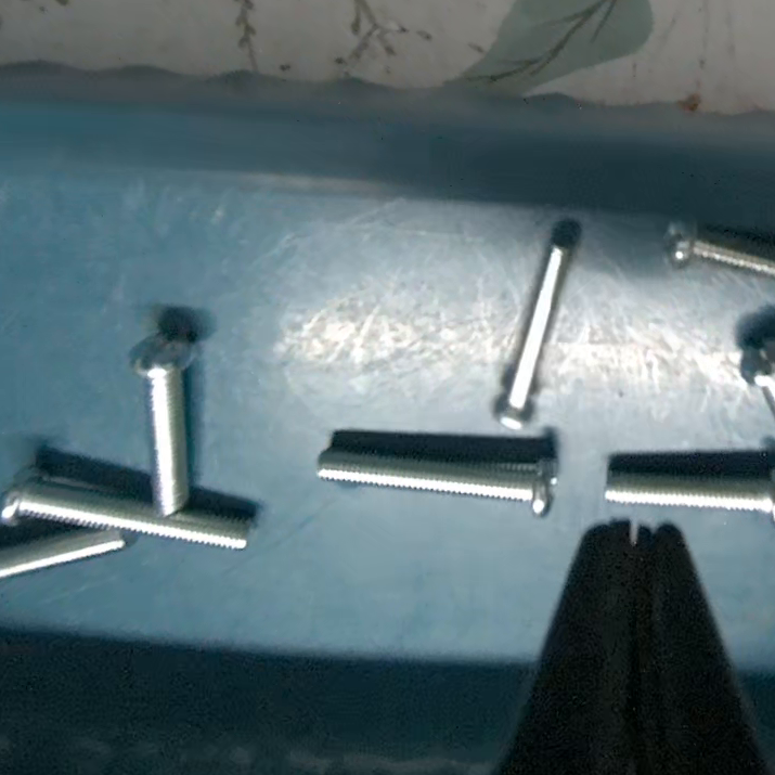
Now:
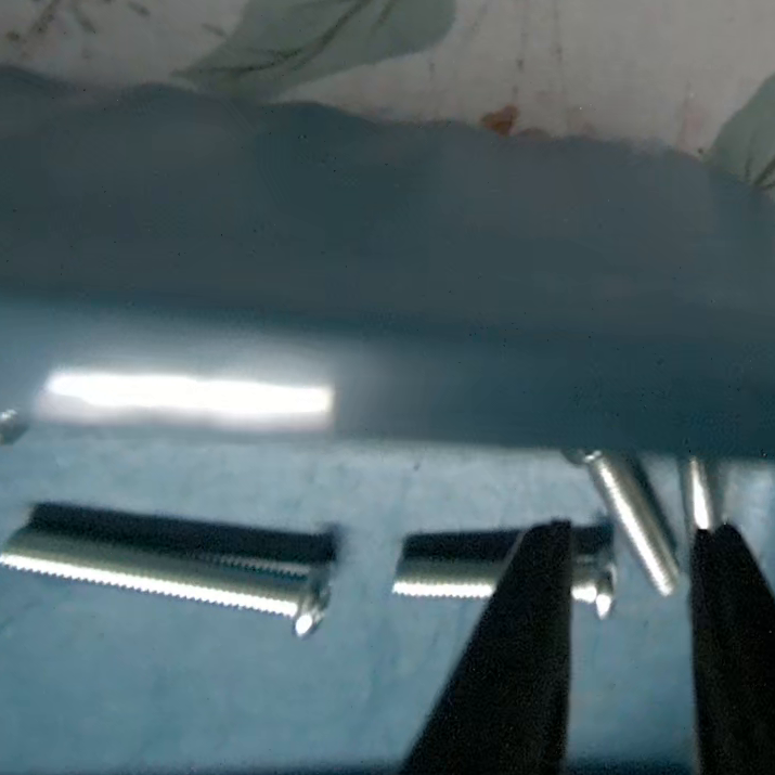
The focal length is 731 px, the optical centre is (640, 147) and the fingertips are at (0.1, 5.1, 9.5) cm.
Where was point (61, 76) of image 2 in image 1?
[369, 81]
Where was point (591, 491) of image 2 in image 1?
[765, 413]
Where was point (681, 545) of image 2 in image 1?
out of view
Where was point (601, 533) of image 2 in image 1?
[772, 456]
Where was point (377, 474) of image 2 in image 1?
[590, 397]
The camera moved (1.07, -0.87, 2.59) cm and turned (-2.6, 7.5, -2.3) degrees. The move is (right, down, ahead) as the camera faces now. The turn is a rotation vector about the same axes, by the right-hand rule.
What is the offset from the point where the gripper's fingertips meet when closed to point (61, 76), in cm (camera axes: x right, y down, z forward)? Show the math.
In image 1: (369, 81)
Lens distortion: small
With the camera's turn undone = (369, 81) rotated by (2.6, -7.5, 2.3) degrees = (256, 29)
Disparity in x = 256 − 61 = 195 px
Pixels from centre = 256 − 640 = -384 px
Depth = (focal length × move right − pixels from centre × move ahead) / disparity = (731 × 1.07 − (-384) × 2.59) / 195 = (782.17 − (-994.56)) / 195 = 1776.73 / 195 = 9.1 cm
Right of the camera = (x − centre x) × depth / focal length = (61 − 640) × 9.1 / 731 = -7.2 cm
Down from the camera = (y − centre y) × depth / focal length = (76 − 147) × 9.1 / 731 = -0.9 cm
Offset = (right, down, depth) − fingertips = (-7.2, -0.9, 9.1) − (0.1, 5.1, 9.5) = (-7.3, -6.0, -0.4) cm
Between the fingers? no
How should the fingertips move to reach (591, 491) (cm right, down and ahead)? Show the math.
In image 1: (765, 413)
Lens distortion: small
With the camera's turn undone = (765, 413) rotated by (2.6, -7.5, 2.3) degrees = (657, 376)
Disparity in y = 376 − 491 = -115 px
Pixels from centre = 376 − 147 = 229 px
Depth = (focal length × move down − pixels from centre × move ahead) / disparity = (731 × (-0.87) − 229 × 2.59) / (-115) = (-635.97 − 593.11) / (-115) = -1229.08 / (-115) = 10.7 cm
Right of the camera ≈ -0.7 cm
Down from the camera ≈ 4.7 cm
Offset = (right, down, depth) − fingertips = (-0.7, 4.7, 10.7) − (0.1, 5.1, 9.5) = (-0.8, -0.4, 1.2) cm
Between the fingers? maybe
